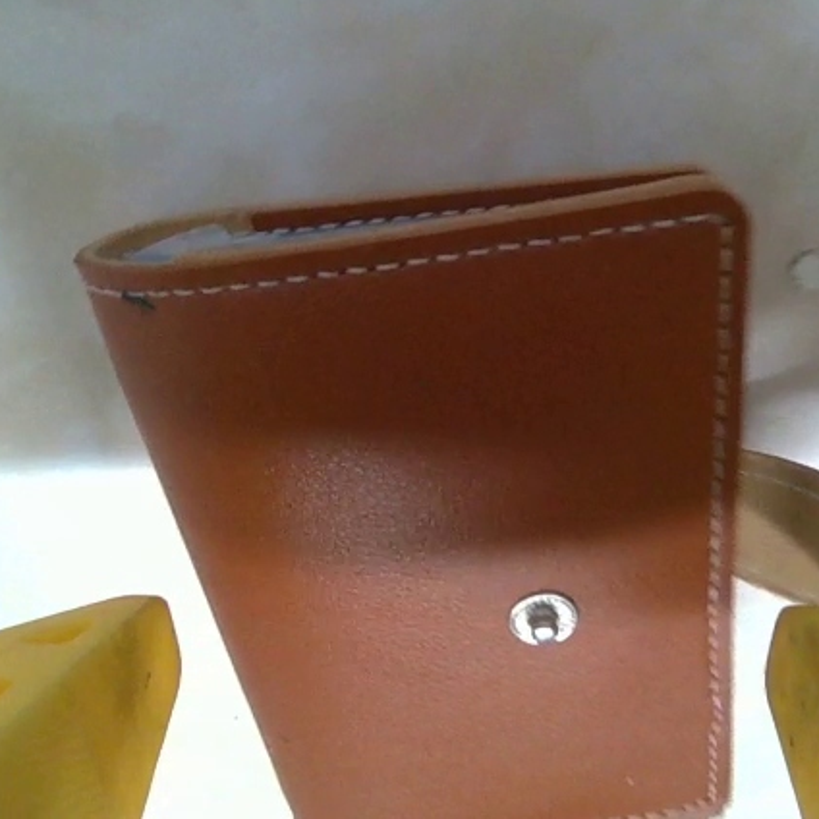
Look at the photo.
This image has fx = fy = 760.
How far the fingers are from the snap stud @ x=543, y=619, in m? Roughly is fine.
0.01m.
